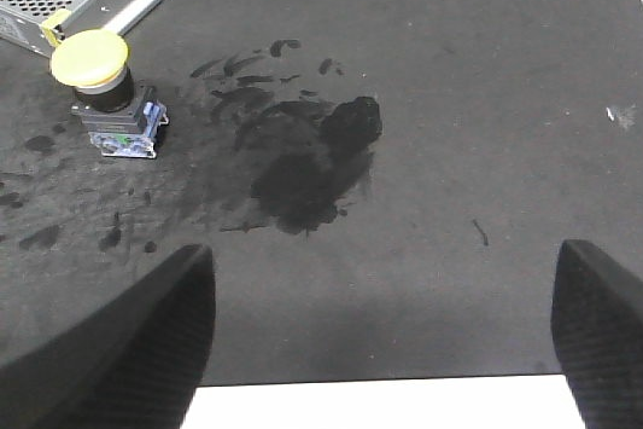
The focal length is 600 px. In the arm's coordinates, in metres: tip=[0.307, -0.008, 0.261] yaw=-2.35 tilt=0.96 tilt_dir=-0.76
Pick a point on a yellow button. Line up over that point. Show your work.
Yellow button: pixel (89, 58)
Going straight down, the gripper lands at: (384, 421)
Error right in the image ≈ -0.156 m
Error up in the image ≈ 0.168 m
Image right, in the arm's axes = (cos(yaw), sin(yaw)) = (cos(-2.35), sin(-2.35)) = (-0.703, -0.711)
Image up, in the arm's axes = (-sin(yaw), cos(yaw)) = (0.711, -0.703)
Move = error right × image right + error up × image up = -0.156 × (-0.703, -0.711) + 0.168 × (0.711, -0.703) = (0.229, -0.007) m
Goal = tip + move = (0.307, -0.008) + (0.229, -0.007) = (0.536, -0.015) m
Distance to move = √(0.229² + (-0.007)²) = 0.229 m
Already lined up (within 0.02 m)? 0.229 ≥ 0.02, so no
